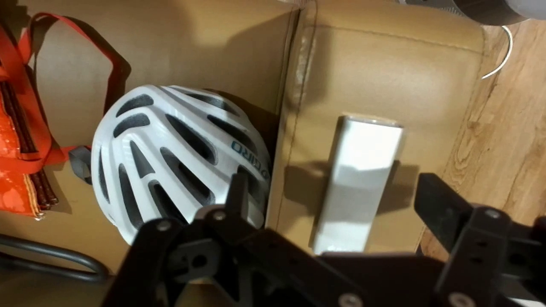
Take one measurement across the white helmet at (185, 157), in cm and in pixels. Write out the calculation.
True span ≈ 19.7 cm
Endpoints: (91, 171), (265, 147)
Span in pixels = √((265 − 91)² + (171 − 147)²) = 176 px
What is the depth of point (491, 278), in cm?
7.8
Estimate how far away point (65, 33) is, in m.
0.388
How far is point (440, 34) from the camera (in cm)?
16.3
